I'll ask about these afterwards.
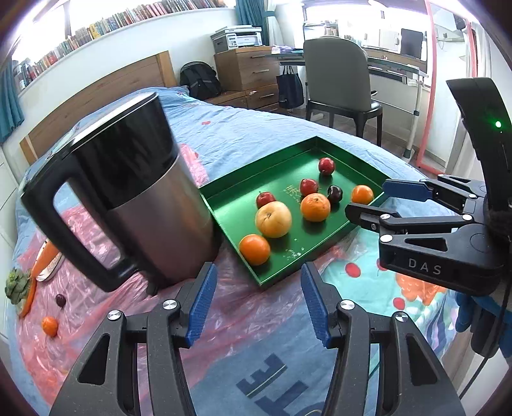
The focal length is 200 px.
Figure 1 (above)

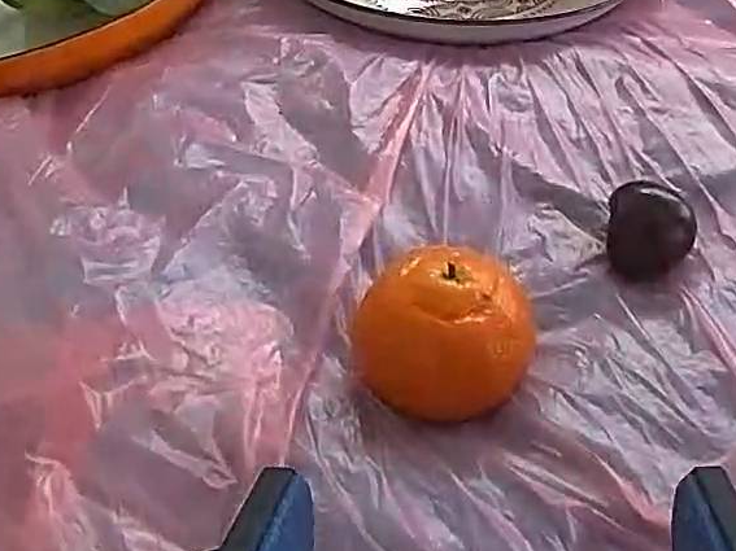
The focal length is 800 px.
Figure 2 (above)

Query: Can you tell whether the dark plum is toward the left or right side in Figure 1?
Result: Right.
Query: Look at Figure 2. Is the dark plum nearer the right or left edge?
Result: Right.
